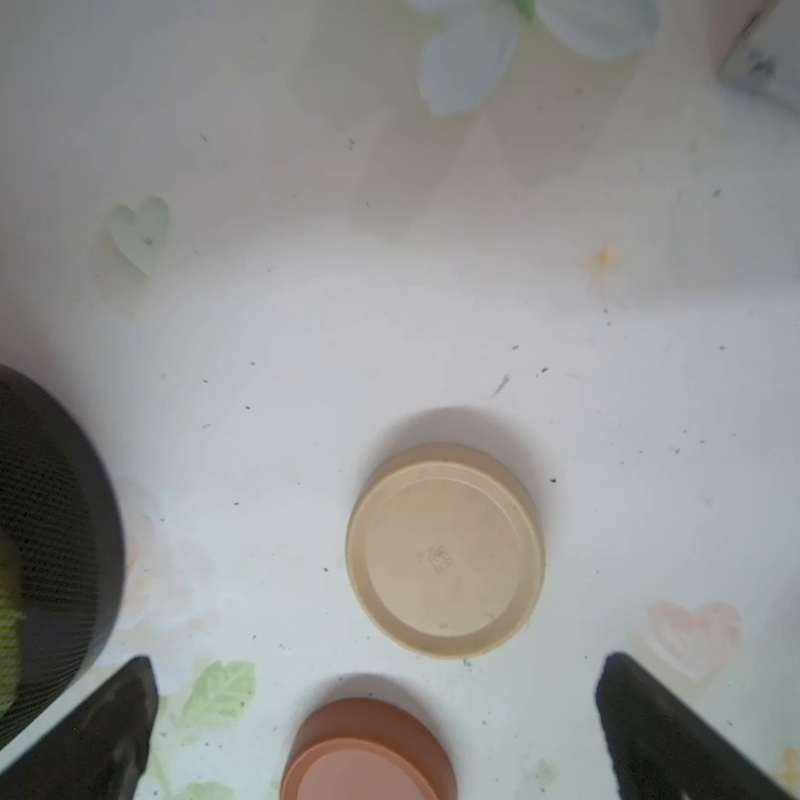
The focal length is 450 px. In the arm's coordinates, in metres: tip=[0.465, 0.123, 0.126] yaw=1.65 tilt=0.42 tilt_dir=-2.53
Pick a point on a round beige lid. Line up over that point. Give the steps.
Round beige lid: pixel (444, 551)
Going straight down, the gripper lands at: (431, 522)
Offset right in the picture ~ 0.006 m
Offset up in the picture ~ -0.012 m
Picture right, in the arm's axes = (cos(yaw), sin(yaw)) = (cos(1.65), sin(1.65)) = (-0.079, 0.997)
Picture up, in the arm's axes = (-sin(yaw), cos(yaw)) = (-0.997, -0.079)
Move = offset right * picture right + offset up * picture up = 0.006 * (-0.079, 0.997) + (-0.012) * (-0.997, -0.079) = (0.011, 0.007) m
Target = tip + move = (0.465, 0.123) + (0.011, 0.007) = (0.476, 0.130) m
Distance to move = sqrt(0.011**2 + 0.007**2) = 0.013 m
Lined up already (within 0.02 m)? 0.013 < 0.02, so yes
